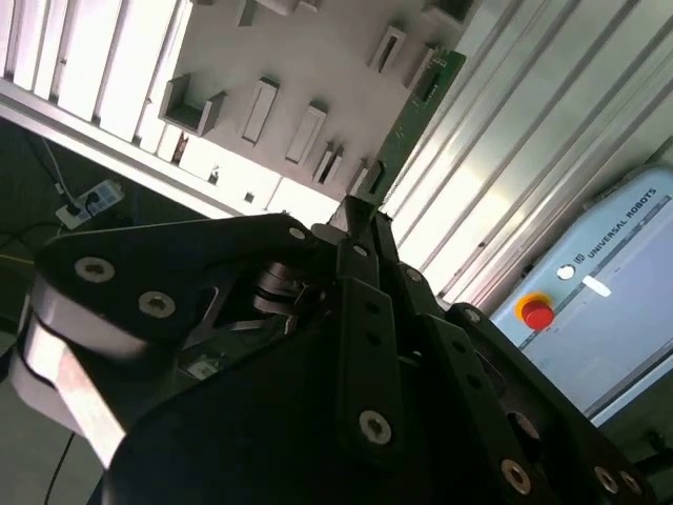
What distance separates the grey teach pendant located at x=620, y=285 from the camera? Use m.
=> 0.422
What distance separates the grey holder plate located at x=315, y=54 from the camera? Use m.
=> 0.349
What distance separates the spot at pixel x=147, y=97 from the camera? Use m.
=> 0.378
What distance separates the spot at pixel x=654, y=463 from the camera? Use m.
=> 1.789
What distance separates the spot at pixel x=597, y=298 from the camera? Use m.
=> 0.430
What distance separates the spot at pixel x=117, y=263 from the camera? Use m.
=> 0.075
